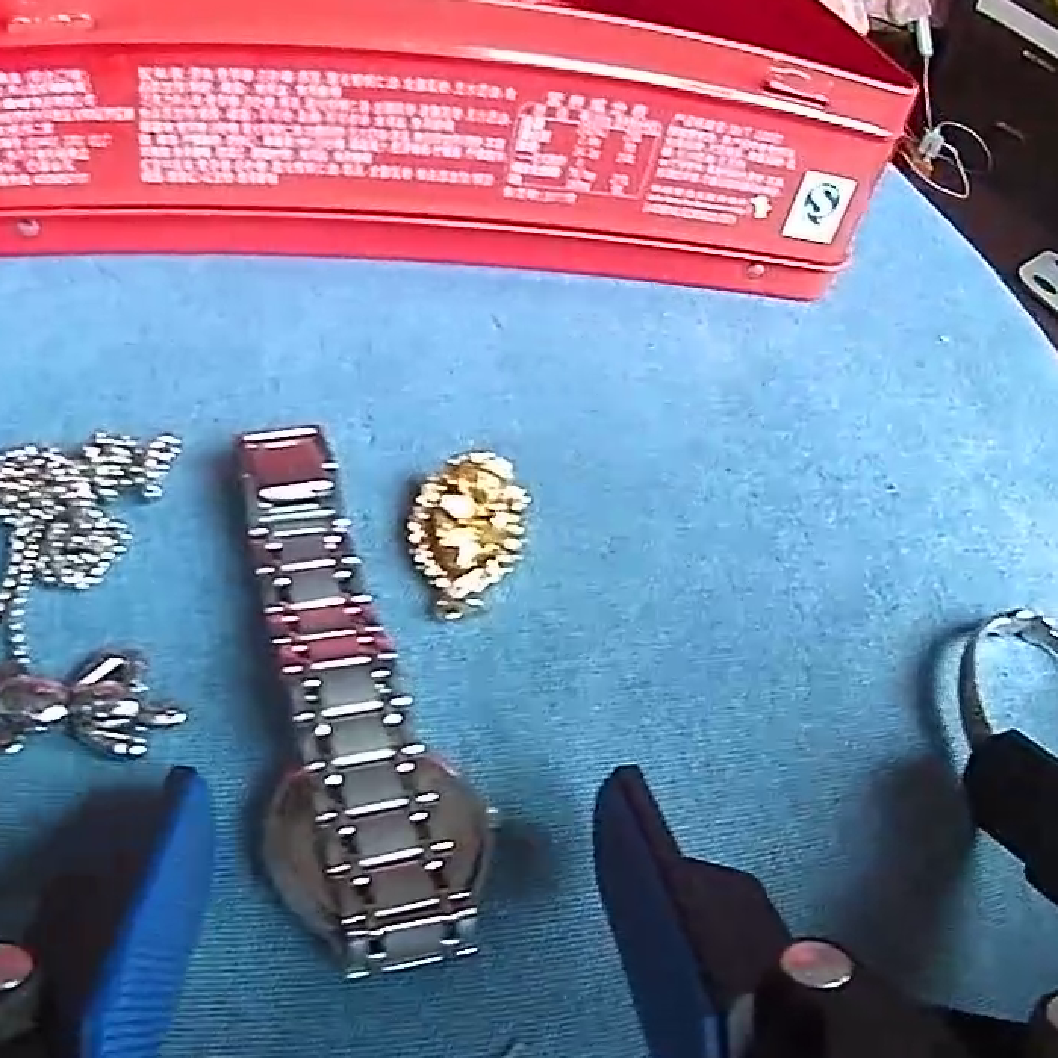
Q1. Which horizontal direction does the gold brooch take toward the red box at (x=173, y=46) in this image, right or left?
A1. left

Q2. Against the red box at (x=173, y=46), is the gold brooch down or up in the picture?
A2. down

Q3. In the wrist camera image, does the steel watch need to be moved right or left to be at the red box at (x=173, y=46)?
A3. left

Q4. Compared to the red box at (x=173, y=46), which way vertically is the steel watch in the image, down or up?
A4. down

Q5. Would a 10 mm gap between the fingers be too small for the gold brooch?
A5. yes

